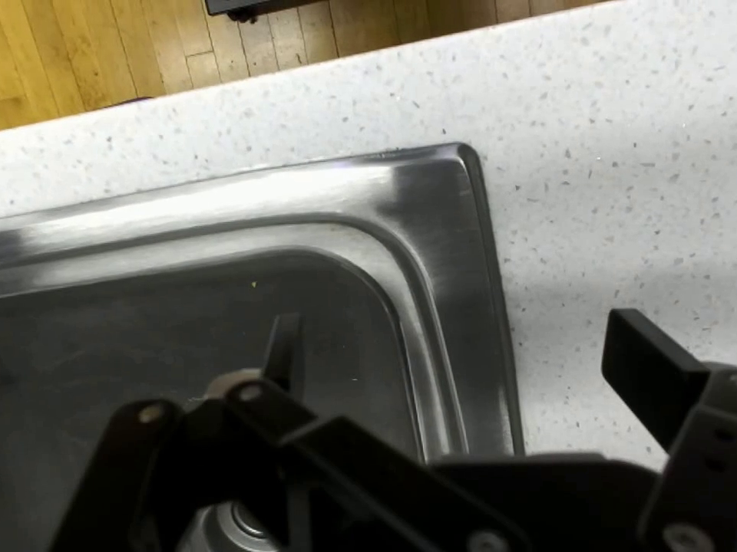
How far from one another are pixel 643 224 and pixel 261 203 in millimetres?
159

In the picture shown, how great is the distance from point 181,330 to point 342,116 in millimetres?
138

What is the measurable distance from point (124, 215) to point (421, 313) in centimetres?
13.6

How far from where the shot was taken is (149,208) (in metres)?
0.236

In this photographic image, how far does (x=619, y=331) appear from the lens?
15.5 centimetres

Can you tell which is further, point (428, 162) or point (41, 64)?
point (41, 64)

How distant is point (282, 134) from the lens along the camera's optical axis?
8.83 inches

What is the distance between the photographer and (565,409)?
0.272 m

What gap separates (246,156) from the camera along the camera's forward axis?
228 millimetres

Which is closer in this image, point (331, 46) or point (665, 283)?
point (665, 283)

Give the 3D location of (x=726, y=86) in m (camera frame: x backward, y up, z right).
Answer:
(-0.215, 0.071, 0.133)

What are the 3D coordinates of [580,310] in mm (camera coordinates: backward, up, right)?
(-254, -15, 94)

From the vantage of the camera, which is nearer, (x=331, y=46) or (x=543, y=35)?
(x=543, y=35)

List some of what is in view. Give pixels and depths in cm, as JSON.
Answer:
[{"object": "steel sink", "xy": [219, 202], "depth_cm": 23.3}]

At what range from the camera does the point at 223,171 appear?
0.756ft

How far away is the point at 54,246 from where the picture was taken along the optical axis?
9.66 inches

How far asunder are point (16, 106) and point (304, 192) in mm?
1291

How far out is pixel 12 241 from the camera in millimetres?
247
